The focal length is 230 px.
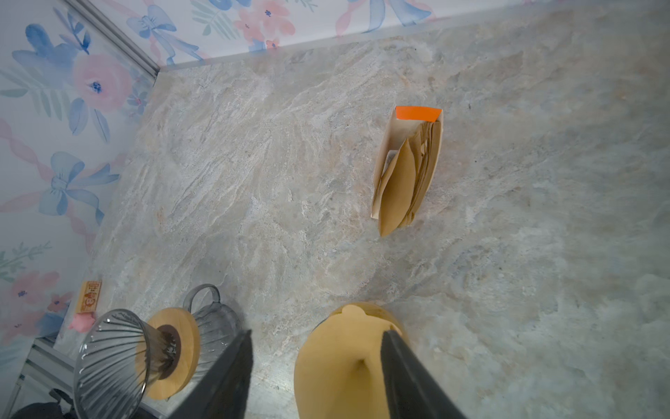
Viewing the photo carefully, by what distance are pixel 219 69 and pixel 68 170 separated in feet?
1.46

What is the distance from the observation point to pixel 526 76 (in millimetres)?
363

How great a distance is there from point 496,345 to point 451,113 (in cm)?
31.9

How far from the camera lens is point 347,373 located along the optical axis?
0.23 m

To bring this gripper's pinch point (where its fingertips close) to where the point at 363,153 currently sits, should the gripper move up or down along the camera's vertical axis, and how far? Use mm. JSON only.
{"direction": "up", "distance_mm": 143}

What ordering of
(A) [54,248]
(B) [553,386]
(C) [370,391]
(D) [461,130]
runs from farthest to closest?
1. (A) [54,248]
2. (D) [461,130]
3. (B) [553,386]
4. (C) [370,391]

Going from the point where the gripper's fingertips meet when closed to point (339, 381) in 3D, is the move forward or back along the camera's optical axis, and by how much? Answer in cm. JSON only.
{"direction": "forward", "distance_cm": 12.3}

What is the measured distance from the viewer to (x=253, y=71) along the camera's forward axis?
1.859 ft

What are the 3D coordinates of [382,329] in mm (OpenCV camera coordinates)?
(51, 89, 185)

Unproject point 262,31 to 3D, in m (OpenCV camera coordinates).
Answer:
(-0.131, -0.394, 0.557)

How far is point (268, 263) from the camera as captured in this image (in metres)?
0.42

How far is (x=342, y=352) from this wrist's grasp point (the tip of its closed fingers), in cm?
15.2

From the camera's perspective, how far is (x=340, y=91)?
0.47 metres

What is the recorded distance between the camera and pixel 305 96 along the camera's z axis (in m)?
0.49

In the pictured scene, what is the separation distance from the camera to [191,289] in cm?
44.7

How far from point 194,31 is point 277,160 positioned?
0.42 metres

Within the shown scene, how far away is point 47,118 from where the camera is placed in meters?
0.55

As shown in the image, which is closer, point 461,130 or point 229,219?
point 461,130

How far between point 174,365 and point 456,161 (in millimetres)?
476

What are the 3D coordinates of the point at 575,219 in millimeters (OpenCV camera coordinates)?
(327, 12, 296)

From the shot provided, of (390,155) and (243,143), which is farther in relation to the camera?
(243,143)

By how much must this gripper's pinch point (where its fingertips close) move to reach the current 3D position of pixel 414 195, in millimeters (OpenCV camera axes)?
(128, -67, 214)

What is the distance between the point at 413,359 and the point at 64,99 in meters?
0.86

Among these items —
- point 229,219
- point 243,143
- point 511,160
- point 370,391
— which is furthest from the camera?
point 243,143

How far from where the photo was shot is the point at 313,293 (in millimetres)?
376

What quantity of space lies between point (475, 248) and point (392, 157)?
0.17 meters
